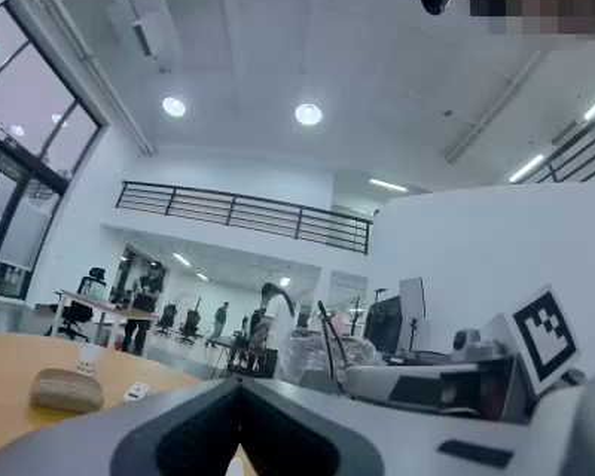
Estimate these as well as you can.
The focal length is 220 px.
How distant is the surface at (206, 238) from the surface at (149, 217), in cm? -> 149.5 centimetres
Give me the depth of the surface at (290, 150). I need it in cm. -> 538.3 centimetres
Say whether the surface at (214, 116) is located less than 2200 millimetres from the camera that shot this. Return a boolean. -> False
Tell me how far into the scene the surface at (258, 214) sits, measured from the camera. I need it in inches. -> 183.4 inches
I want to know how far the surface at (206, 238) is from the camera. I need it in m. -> 4.288 metres
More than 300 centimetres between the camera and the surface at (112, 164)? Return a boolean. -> True
